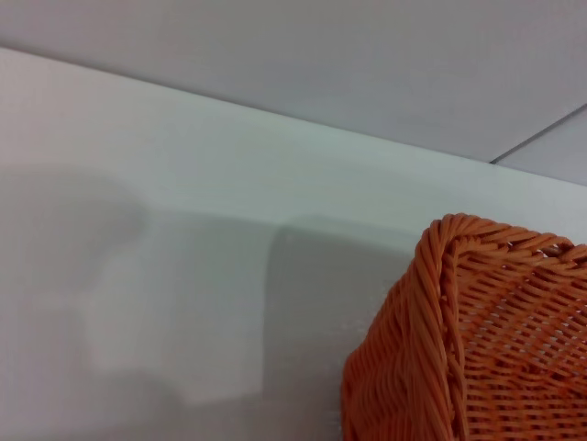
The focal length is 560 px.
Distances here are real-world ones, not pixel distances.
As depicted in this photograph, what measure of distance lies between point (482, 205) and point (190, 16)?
23.3 centimetres

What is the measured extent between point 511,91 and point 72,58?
0.24 meters

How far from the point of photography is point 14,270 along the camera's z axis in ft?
0.72

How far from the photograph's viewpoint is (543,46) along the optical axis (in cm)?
29.2

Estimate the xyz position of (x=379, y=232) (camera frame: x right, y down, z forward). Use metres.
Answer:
(0.053, 0.006, 0.323)

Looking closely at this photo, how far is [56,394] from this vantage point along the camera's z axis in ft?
0.69

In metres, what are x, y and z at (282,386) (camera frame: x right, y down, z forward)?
(-0.002, 0.074, 0.254)

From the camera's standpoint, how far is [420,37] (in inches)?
10.84

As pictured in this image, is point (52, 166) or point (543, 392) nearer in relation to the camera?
point (52, 166)

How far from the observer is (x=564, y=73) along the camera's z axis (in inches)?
12.39

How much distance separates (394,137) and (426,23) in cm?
9.8

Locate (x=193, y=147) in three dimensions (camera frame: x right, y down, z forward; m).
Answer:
(-0.047, -0.038, 0.284)

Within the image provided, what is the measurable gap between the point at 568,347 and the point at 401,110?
159 millimetres

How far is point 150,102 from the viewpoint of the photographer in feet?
0.93

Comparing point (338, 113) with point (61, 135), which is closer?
point (61, 135)

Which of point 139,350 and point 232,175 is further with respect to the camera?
point 232,175

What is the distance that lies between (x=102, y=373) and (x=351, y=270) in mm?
138

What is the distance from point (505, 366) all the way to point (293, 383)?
0.12m

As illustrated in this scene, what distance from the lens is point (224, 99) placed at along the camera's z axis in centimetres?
30.7

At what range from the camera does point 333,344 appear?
0.907 ft

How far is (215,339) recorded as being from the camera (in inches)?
9.74
